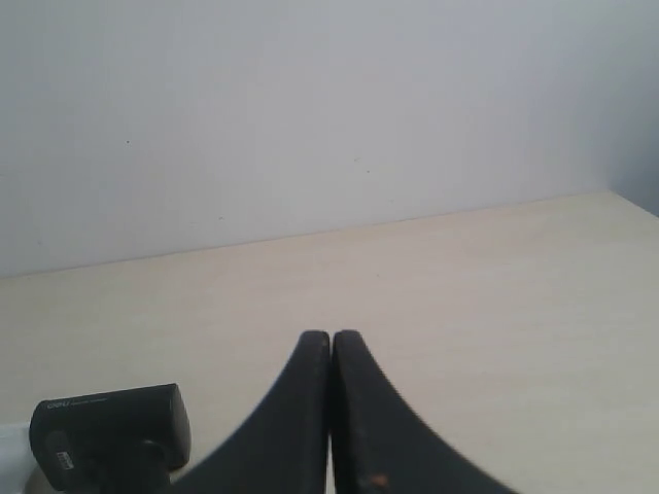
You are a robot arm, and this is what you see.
[request] Which is nearest the camera out of the spot at (306, 396) and the spot at (124, 417)?
[reply] The spot at (306, 396).
[request] Range to the spot at (559, 129)? Roughly is fine.
[reply] ~66 cm.
[request] depth check: the spot at (564, 301) beyond the spot at (548, 201)? (yes/no)
[reply] No.
[request] Tell me which of the spot at (600, 160) and the spot at (281, 448) sits nearer to the lens.
[reply] The spot at (281, 448).
[request] How far is the spot at (559, 129) located from the spot at (600, 160)? Roughly is fine.
[reply] ~8 cm.
